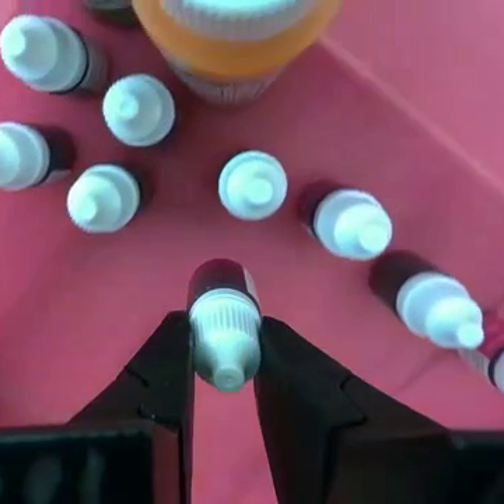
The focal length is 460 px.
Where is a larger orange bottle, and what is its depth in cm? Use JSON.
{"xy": [228, 41], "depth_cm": 6.4}
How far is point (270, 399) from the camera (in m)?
0.086
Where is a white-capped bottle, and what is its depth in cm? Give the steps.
Pixel: (20, 156)
Edge pixels: (19, 123), (19, 189)
Span in the image = 189 − 123 = 66 px
True span ≈ 1.7 cm
Distance from the camera = focal length × true span / span in the image = 460 × 1.7 / 66 = 11.8 cm
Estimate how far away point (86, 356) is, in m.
0.172
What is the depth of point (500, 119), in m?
0.140
